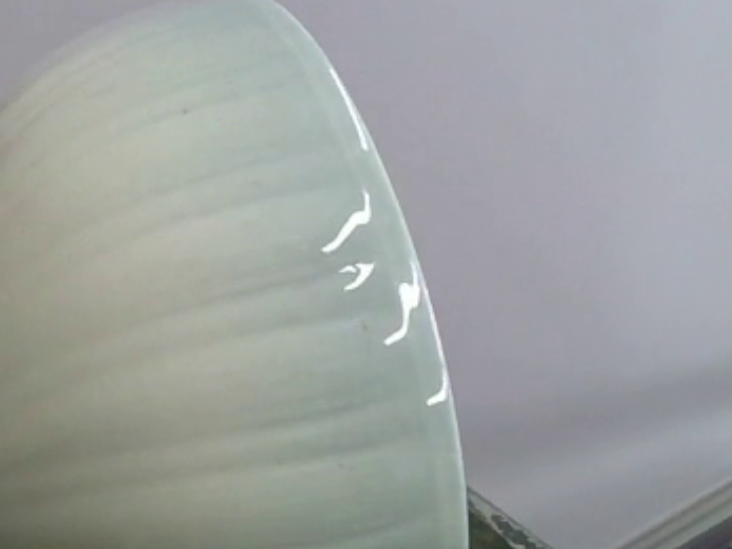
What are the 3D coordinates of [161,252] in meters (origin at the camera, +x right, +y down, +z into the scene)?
(-0.023, -0.002, 0.098)

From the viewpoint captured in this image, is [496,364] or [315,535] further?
[496,364]

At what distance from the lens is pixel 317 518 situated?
0.098 m

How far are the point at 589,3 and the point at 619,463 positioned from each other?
15.20 inches

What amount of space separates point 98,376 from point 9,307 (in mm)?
14

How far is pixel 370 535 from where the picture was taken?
100mm

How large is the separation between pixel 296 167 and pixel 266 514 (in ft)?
0.126

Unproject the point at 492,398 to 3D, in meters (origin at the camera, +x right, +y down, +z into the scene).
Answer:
(0.105, 0.107, 0.792)

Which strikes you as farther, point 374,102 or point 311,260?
point 374,102

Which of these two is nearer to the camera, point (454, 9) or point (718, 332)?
point (454, 9)

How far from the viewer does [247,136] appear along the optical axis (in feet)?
0.340

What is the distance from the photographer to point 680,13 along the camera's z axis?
725mm

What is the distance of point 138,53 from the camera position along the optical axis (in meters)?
0.112

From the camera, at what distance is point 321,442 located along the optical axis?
9.7 cm

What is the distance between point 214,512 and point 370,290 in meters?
0.030

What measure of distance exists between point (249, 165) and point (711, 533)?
0.805 meters

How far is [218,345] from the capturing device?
96mm

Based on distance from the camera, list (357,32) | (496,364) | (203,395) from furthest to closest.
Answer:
1. (496,364)
2. (357,32)
3. (203,395)

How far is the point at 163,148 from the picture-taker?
10.3cm

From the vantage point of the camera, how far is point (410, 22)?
2.317 feet

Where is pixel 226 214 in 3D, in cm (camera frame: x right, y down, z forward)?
(-1.6, -0.6, 9.9)

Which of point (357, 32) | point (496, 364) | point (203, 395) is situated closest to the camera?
point (203, 395)

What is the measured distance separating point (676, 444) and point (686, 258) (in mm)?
167
